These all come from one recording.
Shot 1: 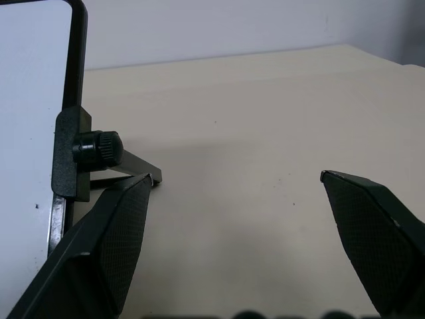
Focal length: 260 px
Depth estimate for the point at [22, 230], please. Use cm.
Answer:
8.8 centimetres
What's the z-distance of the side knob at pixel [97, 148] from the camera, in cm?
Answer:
8.9 centimetres
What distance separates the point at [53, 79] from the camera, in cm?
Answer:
11.2 centimetres
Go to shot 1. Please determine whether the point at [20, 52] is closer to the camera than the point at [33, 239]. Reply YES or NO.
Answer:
NO
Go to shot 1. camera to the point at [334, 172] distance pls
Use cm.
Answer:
9.9 centimetres
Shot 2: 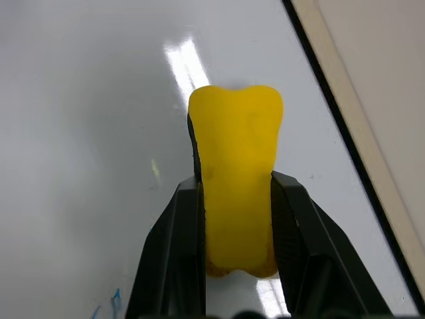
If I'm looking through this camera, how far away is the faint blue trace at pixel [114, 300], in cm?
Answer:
10.7 centimetres
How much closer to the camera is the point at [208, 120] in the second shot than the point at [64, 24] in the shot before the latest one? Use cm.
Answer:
2.7 centimetres
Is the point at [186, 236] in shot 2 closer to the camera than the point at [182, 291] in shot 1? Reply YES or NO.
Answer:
YES
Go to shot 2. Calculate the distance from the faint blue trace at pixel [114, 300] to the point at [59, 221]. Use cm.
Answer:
4.0 centimetres
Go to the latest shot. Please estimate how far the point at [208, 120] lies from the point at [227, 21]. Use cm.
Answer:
5.7 centimetres
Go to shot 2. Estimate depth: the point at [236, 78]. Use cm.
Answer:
11.9 centimetres
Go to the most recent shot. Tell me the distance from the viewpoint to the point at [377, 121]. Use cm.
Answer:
11.9 centimetres
